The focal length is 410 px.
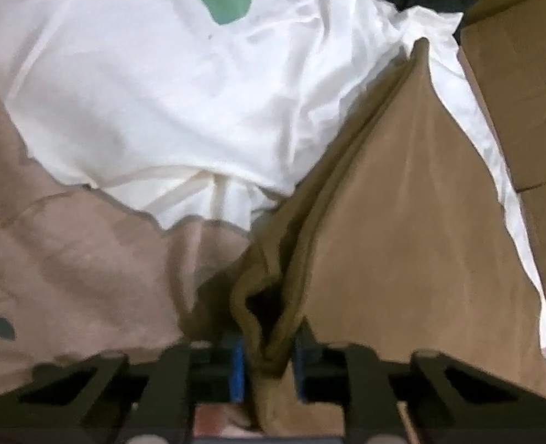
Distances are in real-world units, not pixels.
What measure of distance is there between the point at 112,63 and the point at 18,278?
0.302ft

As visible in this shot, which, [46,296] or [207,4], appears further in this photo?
[207,4]

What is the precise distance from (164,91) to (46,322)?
0.341 ft

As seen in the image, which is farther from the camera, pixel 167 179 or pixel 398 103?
pixel 398 103

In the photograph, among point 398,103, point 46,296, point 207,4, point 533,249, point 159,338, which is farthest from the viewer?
point 533,249

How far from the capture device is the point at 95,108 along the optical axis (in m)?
0.145

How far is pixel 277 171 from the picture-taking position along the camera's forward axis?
0.202 m

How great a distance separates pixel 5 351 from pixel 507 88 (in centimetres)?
71.7

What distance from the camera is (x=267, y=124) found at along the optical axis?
20.3 centimetres

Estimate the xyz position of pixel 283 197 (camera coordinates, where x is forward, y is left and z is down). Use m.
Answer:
(0.204, -0.005, -0.012)

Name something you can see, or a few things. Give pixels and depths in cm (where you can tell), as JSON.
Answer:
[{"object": "brown cloth", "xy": [409, 228]}, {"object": "white bedsheet", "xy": [161, 74], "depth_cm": 16.4}]

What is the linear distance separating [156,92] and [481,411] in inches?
6.27

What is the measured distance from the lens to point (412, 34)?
0.332 m

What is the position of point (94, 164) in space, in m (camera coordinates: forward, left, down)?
(0.145, 0.068, -0.022)

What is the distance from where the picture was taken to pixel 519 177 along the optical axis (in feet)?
1.995

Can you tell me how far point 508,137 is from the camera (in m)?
0.602

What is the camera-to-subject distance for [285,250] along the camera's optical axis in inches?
7.25

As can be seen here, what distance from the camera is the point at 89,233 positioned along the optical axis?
14.0 cm
